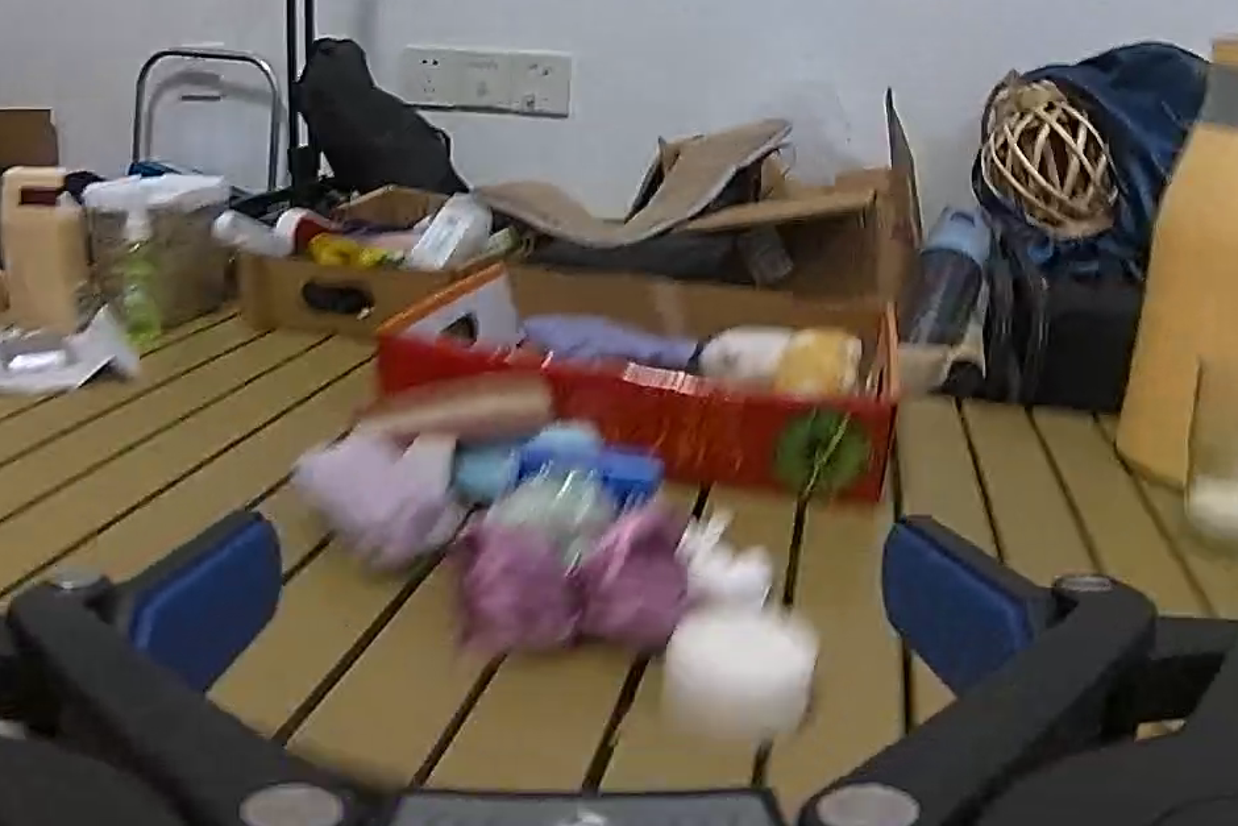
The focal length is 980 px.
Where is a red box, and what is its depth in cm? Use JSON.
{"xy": [717, 434], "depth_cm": 56.5}
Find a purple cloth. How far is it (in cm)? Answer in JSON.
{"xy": [585, 327], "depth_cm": 75.4}
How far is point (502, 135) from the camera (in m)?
1.398
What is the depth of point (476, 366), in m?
0.598
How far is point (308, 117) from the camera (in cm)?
121.0
